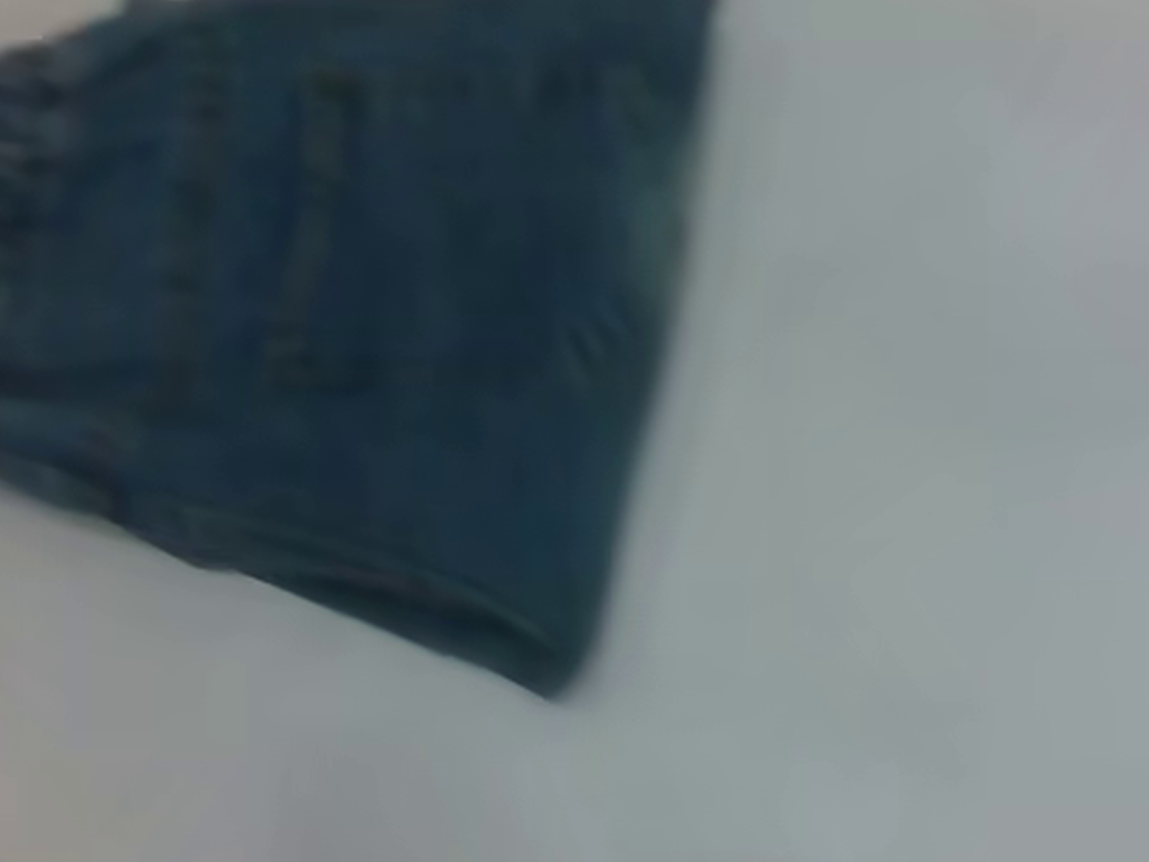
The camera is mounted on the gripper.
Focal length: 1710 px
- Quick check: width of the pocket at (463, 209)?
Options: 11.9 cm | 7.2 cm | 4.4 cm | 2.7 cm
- 11.9 cm
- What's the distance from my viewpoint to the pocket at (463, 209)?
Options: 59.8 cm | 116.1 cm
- 59.8 cm
